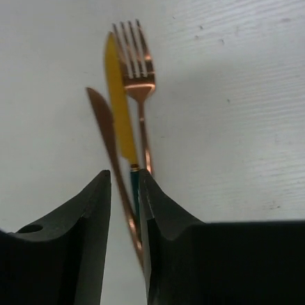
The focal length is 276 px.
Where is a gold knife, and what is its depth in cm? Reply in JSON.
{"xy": [120, 103], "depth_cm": 22.9}
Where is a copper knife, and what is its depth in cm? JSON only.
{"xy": [102, 120], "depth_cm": 23.8}
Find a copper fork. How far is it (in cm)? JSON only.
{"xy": [133, 61], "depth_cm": 21.6}
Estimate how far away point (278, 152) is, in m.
0.21
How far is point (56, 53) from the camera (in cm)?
23.0
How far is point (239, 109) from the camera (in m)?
0.21
